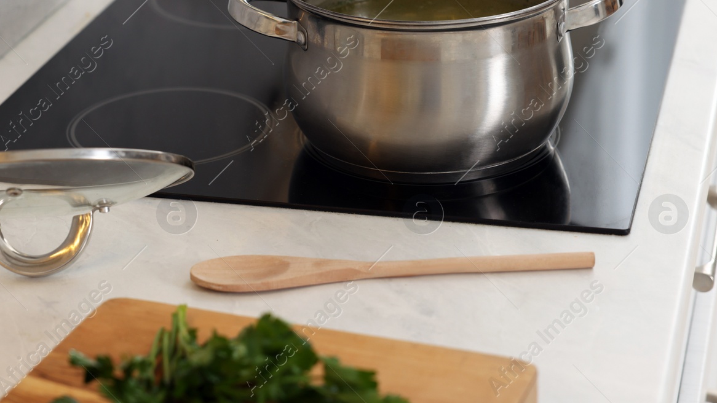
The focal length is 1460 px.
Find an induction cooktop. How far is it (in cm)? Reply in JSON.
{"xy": [238, 85], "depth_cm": 130.3}
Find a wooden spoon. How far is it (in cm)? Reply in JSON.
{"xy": [362, 269], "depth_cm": 101.6}
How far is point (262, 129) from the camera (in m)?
1.222
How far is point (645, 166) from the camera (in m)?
1.128
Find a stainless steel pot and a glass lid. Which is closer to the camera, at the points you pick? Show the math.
Stainless steel pot: at (426, 63), depth ≈ 105.6 cm
Glass lid: at (32, 181), depth ≈ 94.6 cm
Comparison: 94.6 < 105.6
Closer: glass lid
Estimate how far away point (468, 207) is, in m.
1.086
